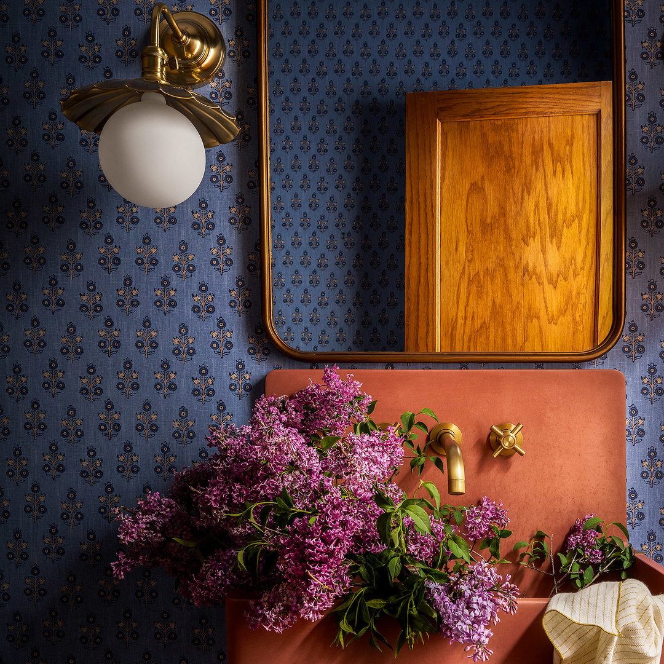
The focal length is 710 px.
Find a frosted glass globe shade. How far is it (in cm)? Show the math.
Pixel: (152, 154)
Edge pixels: (123, 107), (182, 200)
Apparent size = sqrt((182 - 123)^2 + (200 - 107)^2) = 110 px
True size: about 14.4 cm
Distance = focal length * true size / apparent size = 710 * 14.4 / 110 = 92.9 cm
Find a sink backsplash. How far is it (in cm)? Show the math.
Pixel: (549, 441)
Edge pixels: (271, 372), (624, 481)
Apparent size = sqrt((624 - 271)^2 + (481 - 372)^2) = 369 px
True size: about 53.9 cm
Distance = focal length * true size / apparent size = 710 * 53.9 / 369 = 103.7 cm
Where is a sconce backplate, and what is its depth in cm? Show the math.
Pixel: (192, 50)
Edge pixels: (189, 11), (197, 87)
Apparent size = sqrt((197 - 189)^2 + (87 - 11)^2) = 76 px
True size: about 11.2 cm
Distance = focal length * true size / apparent size = 710 * 11.2 / 76 = 104.6 cm
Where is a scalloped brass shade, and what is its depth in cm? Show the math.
Pixel: (132, 91)
Edge pixels: (63, 99), (234, 118)
Apparent size = sqrt((234 - 63)^2 + (118 - 99)^2) = 172 px
True size: about 22.7 cm
Distance = focal length * true size / apparent size = 710 * 22.7 / 172 = 93.7 cm
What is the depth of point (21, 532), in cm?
108.7
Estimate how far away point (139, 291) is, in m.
1.09
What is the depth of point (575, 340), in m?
1.04
